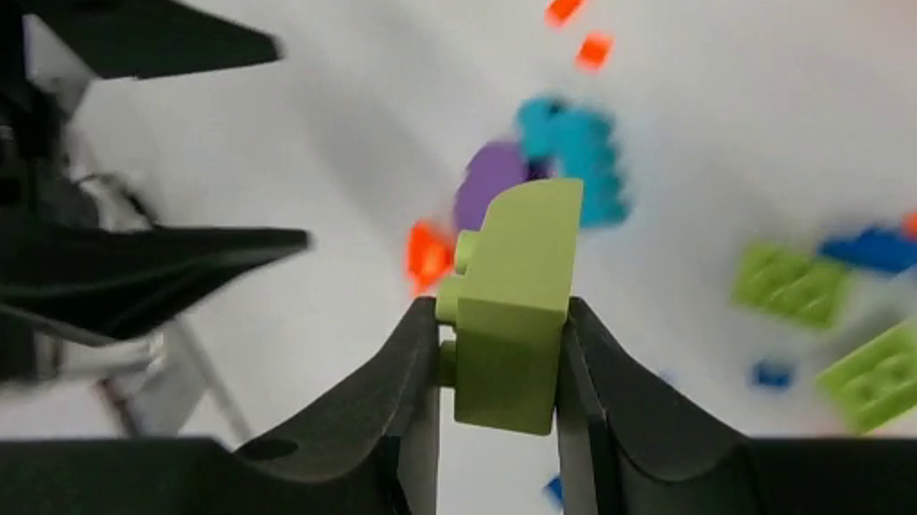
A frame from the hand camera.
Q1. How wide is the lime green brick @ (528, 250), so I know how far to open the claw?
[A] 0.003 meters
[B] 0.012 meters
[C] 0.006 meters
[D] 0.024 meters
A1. [D]

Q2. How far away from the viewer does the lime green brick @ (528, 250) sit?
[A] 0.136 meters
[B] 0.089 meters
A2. [A]

